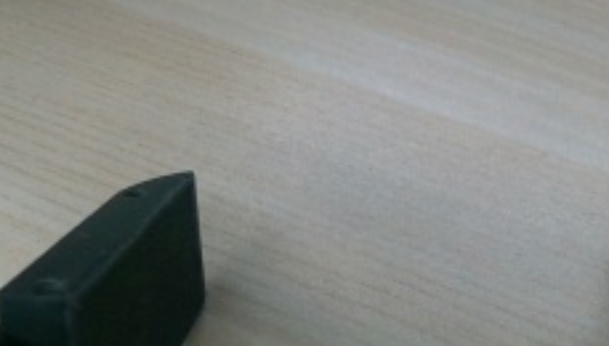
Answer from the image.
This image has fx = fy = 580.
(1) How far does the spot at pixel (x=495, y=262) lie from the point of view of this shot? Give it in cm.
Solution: ~8.5 cm
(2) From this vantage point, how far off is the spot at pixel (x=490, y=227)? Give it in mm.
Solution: ~88 mm
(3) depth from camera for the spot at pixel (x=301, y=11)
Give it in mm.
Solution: ~114 mm
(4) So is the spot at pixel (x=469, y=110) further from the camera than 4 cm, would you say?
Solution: Yes
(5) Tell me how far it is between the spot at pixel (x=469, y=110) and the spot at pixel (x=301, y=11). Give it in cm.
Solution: ~3.9 cm
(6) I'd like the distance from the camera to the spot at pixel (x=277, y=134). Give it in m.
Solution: ~0.100 m
